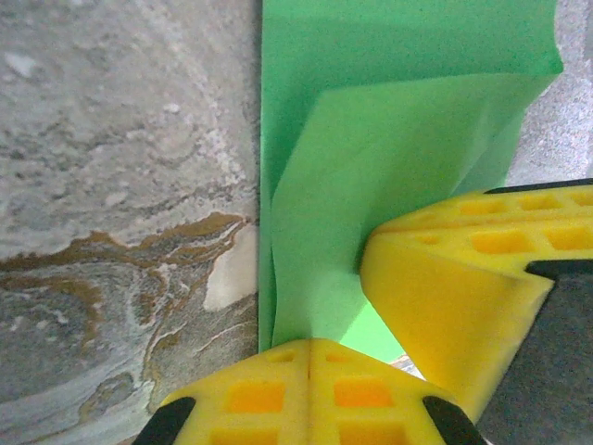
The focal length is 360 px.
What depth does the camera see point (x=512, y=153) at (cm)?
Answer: I'd estimate 12.2cm.
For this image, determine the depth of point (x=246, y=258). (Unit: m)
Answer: The camera is 0.071m from point (x=246, y=258).
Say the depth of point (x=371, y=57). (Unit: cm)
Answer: Roughly 7.1cm from the viewpoint.
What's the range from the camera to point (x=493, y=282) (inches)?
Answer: Depth: 2.4in.
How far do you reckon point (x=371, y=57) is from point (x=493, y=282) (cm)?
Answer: ~4.7cm
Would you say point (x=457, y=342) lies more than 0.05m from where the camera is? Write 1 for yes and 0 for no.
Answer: 1
